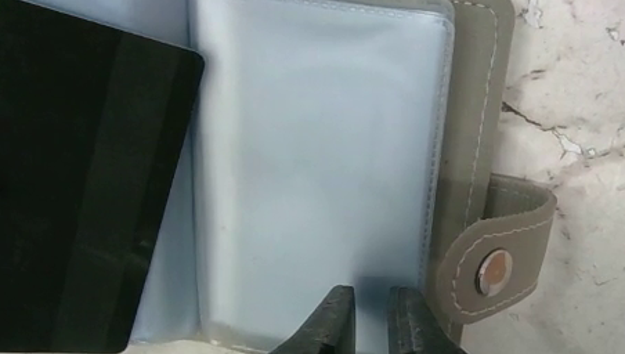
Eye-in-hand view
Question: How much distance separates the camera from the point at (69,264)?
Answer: 5.9in

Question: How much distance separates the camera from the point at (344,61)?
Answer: 5.4in

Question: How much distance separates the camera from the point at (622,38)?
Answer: 5.0in

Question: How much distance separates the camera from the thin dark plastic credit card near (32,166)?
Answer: 5.5in

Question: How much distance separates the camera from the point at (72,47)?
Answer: 5.3in

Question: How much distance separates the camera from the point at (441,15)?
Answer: 5.0in

